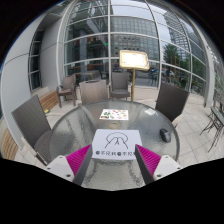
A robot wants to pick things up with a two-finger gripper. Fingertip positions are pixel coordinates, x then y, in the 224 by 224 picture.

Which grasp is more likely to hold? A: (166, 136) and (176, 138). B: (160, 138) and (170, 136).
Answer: B

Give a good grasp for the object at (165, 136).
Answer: [[159, 136], [171, 138]]

